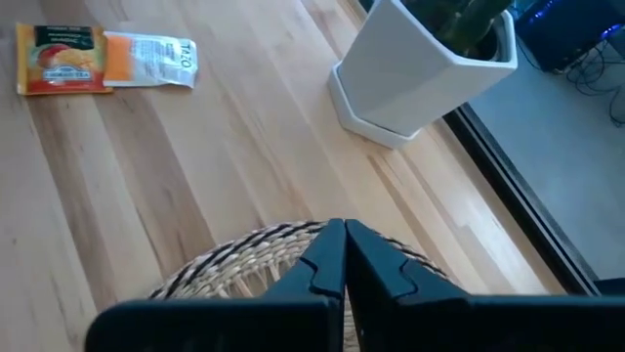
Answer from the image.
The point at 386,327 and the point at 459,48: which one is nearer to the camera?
the point at 386,327
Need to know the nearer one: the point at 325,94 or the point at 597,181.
the point at 325,94
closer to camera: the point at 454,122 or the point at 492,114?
the point at 454,122
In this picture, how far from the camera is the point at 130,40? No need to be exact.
~30 centimeters
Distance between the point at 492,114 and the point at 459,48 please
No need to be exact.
~195 centimeters
